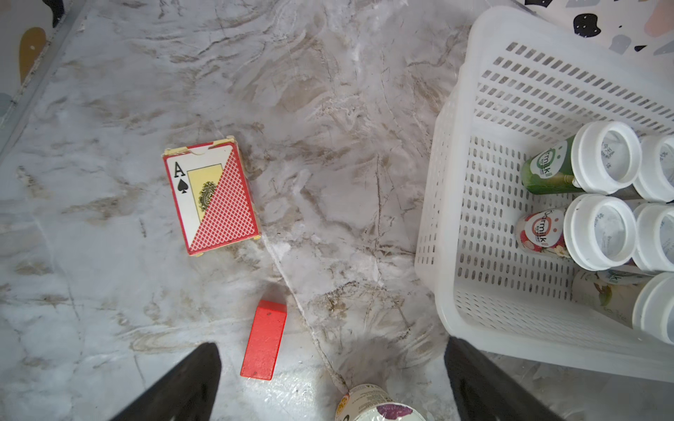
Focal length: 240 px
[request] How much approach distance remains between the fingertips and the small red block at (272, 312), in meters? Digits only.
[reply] 0.092
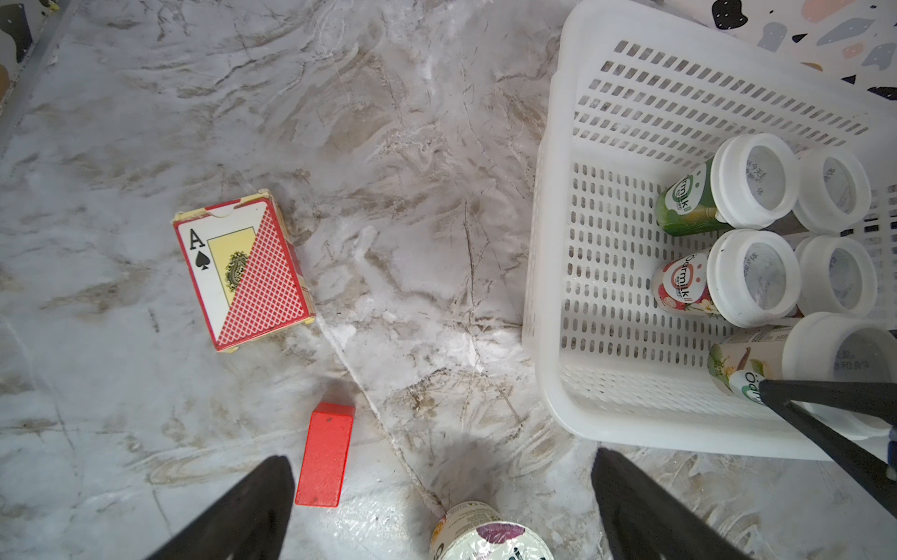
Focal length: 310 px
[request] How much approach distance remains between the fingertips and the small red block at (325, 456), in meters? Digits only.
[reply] 0.079
